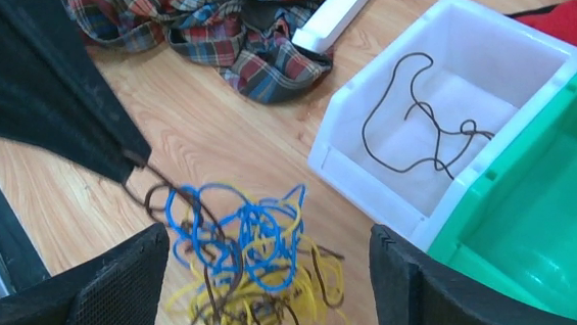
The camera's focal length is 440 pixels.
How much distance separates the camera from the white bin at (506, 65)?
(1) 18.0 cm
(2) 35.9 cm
(2)
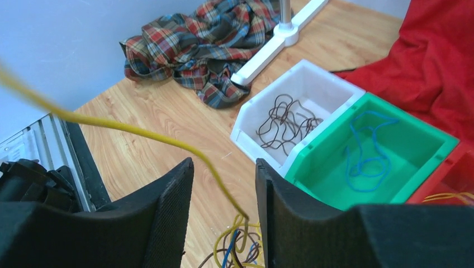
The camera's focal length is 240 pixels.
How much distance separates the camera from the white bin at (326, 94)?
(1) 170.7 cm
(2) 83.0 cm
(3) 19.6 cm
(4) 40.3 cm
(4)
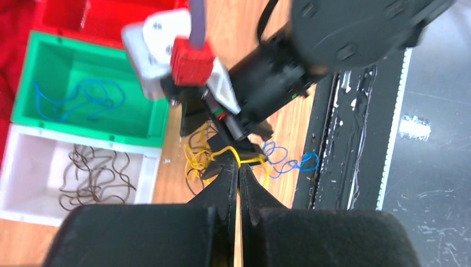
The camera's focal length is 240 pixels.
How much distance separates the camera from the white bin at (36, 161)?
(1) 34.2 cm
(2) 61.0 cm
(1)
